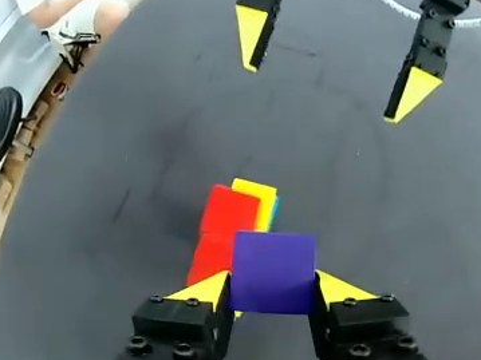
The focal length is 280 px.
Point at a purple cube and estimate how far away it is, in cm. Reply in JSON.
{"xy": [273, 262], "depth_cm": 10.1}
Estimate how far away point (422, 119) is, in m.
0.319
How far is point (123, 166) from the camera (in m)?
0.297
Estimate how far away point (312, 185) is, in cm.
29.1
